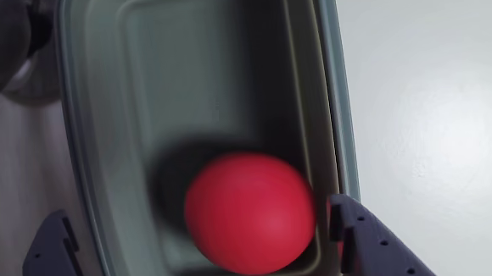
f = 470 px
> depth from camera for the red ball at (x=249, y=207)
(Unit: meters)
0.195 m
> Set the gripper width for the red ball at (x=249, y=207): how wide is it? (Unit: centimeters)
5.9 cm
